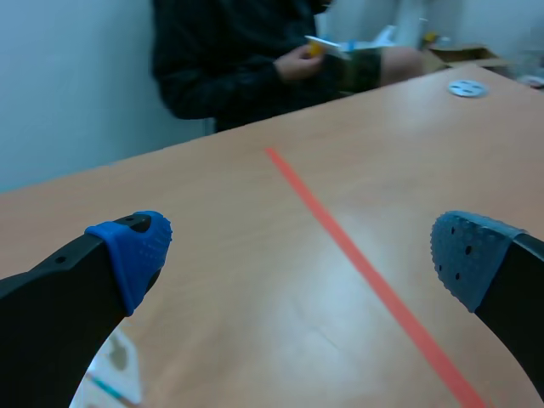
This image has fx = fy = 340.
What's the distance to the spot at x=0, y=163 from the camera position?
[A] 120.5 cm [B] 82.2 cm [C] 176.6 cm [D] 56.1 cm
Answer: B
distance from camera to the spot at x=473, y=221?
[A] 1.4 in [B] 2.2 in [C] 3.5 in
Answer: C
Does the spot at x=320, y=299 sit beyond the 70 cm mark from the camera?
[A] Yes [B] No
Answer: B
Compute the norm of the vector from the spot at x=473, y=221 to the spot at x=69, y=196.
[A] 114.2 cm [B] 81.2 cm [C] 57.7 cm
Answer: C
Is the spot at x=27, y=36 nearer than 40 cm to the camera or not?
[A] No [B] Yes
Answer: A
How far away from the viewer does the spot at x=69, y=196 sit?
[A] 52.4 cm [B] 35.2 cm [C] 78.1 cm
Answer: A
